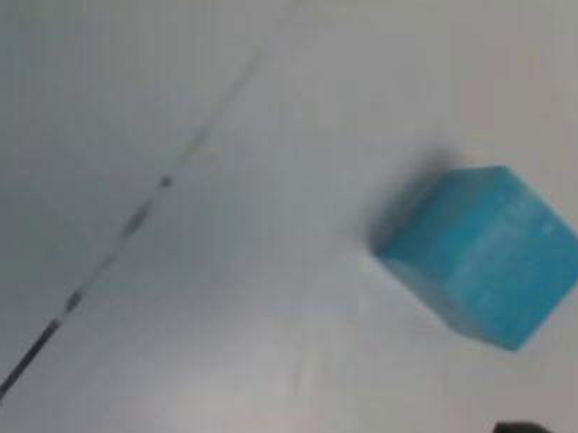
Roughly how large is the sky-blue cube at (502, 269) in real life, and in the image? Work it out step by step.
Physical span ≈ 5.4 cm
Endpoints: (426, 198), (549, 313)
Span in the image = √((549 - 426)² + (313 - 198)²) = 168 px
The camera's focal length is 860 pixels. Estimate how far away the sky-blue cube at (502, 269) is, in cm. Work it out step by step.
Distance from the camera = focal length · physical span / span in the image = 860 · 5.4 / 168 = 27.6 cm
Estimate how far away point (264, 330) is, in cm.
28.9
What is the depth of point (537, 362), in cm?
30.0
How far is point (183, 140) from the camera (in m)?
0.284
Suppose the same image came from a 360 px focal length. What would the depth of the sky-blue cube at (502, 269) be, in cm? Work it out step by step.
Distance from the camera = focal length · physical span / span in the image = 360 · 5.4 / 168 = 11.6 cm
